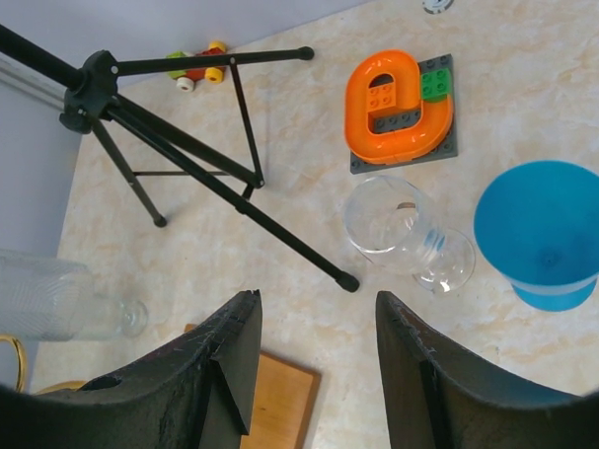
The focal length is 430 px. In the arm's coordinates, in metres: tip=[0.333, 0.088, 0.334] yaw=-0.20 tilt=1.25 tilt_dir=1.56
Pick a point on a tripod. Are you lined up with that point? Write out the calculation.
Tripod: at (95, 104)
Where the gripper would land, going straight down: (478, 353)
Gap right in the picture ≈ -0.241 m
Gap up in the picture ≈ 0.194 m
Picture right, in the arm's axes = (cos(yaw), sin(yaw)) = (cos(-0.20), sin(-0.20)) = (0.980, -0.199)
Picture up, in the arm's axes = (-sin(yaw), cos(yaw)) = (0.199, 0.980)
Move = gap right * picture right + gap up * picture up = -0.241 * (0.980, -0.199) + 0.194 * (0.199, 0.980) = (-0.198, 0.238) m
New position = tip + move = (0.333, 0.088) + (-0.198, 0.238) = (0.135, 0.326) m
Distance to move = sqrt((-0.198)^2 + 0.238^2) = 0.310 m
Lined up (within 0.02 m)? 0.310 >= 0.02, so no
